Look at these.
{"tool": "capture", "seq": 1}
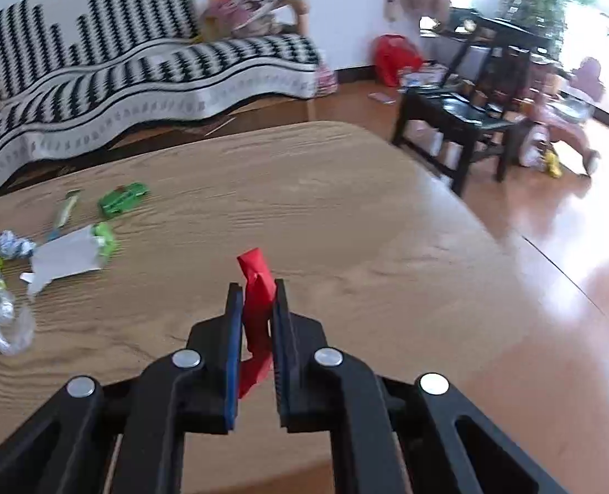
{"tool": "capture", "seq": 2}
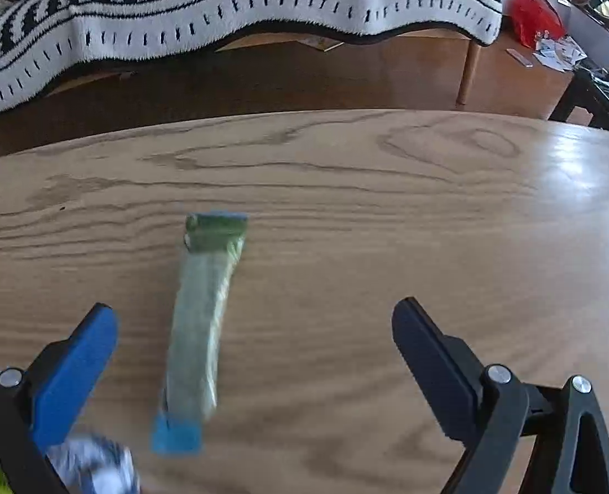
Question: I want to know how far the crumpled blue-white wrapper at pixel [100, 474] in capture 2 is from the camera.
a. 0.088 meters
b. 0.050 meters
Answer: a. 0.088 meters

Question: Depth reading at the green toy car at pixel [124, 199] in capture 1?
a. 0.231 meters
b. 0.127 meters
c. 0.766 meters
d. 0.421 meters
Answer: d. 0.421 meters

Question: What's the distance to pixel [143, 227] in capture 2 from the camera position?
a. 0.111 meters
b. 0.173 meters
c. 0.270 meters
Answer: b. 0.173 meters

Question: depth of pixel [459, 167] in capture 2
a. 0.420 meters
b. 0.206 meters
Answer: b. 0.206 meters

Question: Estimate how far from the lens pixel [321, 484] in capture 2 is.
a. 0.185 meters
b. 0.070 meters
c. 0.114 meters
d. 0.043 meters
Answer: c. 0.114 meters

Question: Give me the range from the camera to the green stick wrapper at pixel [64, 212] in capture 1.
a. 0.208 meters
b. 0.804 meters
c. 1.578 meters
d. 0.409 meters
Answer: d. 0.409 meters

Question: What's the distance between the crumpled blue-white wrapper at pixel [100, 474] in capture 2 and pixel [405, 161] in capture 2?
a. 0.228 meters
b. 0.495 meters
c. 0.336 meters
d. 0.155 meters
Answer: a. 0.228 meters

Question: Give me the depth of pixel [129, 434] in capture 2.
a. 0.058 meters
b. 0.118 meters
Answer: b. 0.118 meters

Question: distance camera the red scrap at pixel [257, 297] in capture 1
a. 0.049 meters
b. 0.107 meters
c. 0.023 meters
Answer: b. 0.107 meters

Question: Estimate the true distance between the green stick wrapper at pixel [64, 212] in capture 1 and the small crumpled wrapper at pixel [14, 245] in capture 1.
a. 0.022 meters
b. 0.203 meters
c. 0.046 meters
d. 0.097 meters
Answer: d. 0.097 meters

